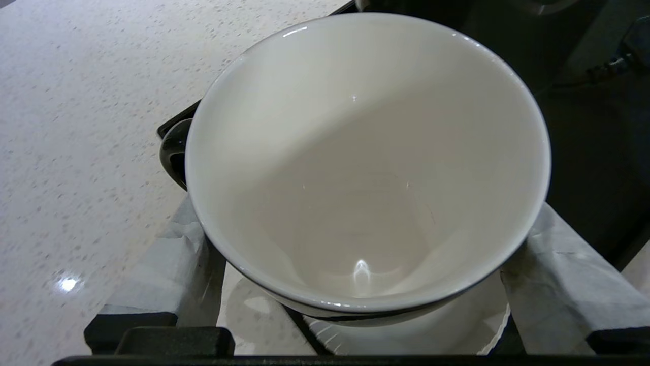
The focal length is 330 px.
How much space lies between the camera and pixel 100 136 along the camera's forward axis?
28.1 centimetres

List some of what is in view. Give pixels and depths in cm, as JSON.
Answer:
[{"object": "cup", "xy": [366, 153], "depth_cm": 14.4}]

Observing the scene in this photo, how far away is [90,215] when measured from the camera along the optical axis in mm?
245

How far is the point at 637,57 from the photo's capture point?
218mm

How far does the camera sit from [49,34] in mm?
366

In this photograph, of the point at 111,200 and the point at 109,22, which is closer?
the point at 111,200

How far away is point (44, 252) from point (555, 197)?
1.137 ft

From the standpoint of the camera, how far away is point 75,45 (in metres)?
0.349

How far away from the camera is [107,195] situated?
0.251 m

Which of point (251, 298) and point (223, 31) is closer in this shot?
point (251, 298)

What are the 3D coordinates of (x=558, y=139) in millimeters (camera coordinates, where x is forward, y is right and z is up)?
(213, 153, 31)

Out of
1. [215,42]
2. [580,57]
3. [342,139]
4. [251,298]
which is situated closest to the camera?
[342,139]

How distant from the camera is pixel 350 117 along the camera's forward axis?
5.22 inches

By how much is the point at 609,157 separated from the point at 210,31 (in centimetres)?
34.5

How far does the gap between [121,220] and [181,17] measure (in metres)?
0.230

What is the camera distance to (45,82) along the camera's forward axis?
32.7 cm

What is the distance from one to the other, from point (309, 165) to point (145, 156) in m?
0.181

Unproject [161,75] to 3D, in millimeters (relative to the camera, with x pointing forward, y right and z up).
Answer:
(306, -152, 104)
